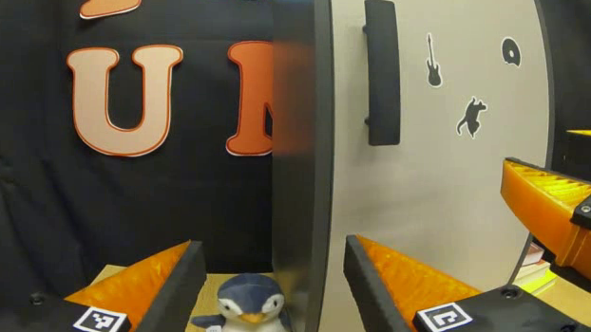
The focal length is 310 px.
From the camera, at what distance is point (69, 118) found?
0.589 metres

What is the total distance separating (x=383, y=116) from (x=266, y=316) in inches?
14.05

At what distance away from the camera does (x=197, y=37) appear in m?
0.604

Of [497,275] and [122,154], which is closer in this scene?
[497,275]

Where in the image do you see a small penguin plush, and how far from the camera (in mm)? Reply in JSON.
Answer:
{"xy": [250, 328], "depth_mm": 404}

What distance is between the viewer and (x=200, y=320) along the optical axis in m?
0.441

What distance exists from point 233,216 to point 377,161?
0.490 metres

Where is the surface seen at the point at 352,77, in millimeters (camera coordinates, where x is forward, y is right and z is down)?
(256, 52, -88)

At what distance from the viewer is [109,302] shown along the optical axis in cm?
8.5

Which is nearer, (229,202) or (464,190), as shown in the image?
(464,190)

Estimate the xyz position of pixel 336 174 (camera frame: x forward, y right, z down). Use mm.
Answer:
(274, 37, 9)

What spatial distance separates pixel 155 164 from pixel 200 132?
13.6 centimetres

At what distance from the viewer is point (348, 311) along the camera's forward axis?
315 millimetres

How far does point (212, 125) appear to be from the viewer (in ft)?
2.098

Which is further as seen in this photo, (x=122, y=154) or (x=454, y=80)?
(x=122, y=154)

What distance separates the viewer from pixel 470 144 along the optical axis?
28.4cm

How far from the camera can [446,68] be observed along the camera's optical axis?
0.856 ft

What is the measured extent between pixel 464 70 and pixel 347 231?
0.217m
